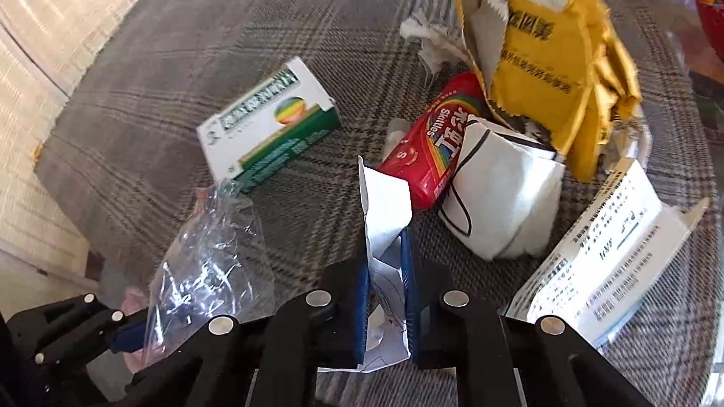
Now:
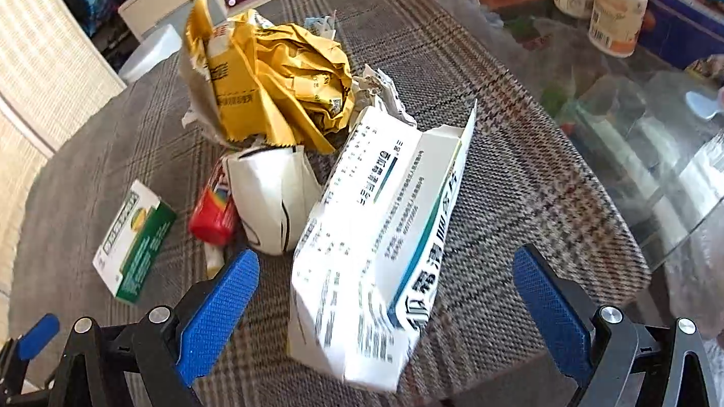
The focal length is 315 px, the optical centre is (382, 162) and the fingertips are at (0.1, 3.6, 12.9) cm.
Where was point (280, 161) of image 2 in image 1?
[547, 169]
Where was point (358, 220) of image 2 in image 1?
[592, 272]
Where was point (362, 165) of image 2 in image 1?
[615, 218]
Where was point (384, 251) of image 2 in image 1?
[595, 309]
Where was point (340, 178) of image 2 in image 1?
[598, 225]
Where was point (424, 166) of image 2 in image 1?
[655, 244]
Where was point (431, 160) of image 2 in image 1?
[661, 240]
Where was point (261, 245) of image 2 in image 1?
[470, 238]
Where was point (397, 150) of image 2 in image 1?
[641, 215]
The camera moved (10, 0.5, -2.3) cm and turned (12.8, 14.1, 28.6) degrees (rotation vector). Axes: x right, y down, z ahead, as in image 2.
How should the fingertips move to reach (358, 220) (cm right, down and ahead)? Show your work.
In image 1: (592, 272)
Lens distortion: too large to triangulate
Depth by eye ≈ 14.7 cm
Right of the camera = (x - centre x) · depth / focal length = (358 - 382) · 14.7 / 315 = -1.1 cm
Down from the camera = (y - centre y) · depth / focal length = (220 - 162) · 14.7 / 315 = 2.7 cm
Offset = (right, down, depth) - fingertips = (-1.1, 2.7, 14.7) - (0.1, 3.6, 12.9) = (-1.2, -0.9, 1.8) cm
Would closing now pinch that exact spot? no
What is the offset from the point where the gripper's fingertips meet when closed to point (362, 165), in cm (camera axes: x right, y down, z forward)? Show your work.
In image 1: (615, 218)
Lens distortion: too large to triangulate
Depth by eye ≈ 15.9 cm
Right of the camera = (x - centre x) · depth / focal length = (362 - 382) · 15.9 / 315 = -1.0 cm
Down from the camera = (y - centre y) · depth / focal length = (165 - 162) · 15.9 / 315 = 0.2 cm
Offset = (right, down, depth) - fingertips = (-1.0, 0.2, 15.9) - (0.1, 3.6, 12.9) = (-1.1, -3.4, 3.0) cm
Would closing now pinch that exact spot? no
